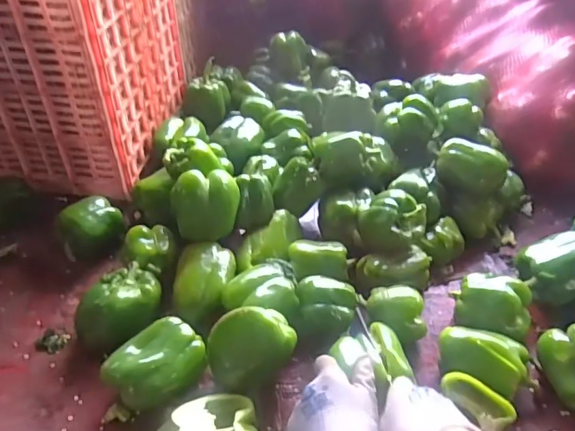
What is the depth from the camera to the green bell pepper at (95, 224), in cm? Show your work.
Edge pixels: (62, 242), (121, 212)
True size across the line of sight ~ 10.7 cm
Apparent size = sqrt((121 - 62)**2 + (242 - 212)**2) = 66 px
Focal length ~ 490 px
Depth = focal length * true size / apparent size = 490 * 10.7 / 66 = 79.4 cm
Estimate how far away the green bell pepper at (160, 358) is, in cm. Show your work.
Edge pixels: (121, 399), (202, 338)
True size across the line of sight ~ 12.5 cm
Apparent size = sqrt((202 - 121)**2 + (399 - 338)**2) = 101 px
Depth = focal length * true size / apparent size = 490 * 12.5 / 101 = 60.6 cm
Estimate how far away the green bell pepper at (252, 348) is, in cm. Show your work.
Edge pixels: (206, 344), (296, 344)
True size across the line of sight ~ 11.0 cm
Apparent size = 296 - 206 = 90 px
Depth = focal length * true size / apparent size = 490 * 11.0 / 90 = 59.9 cm
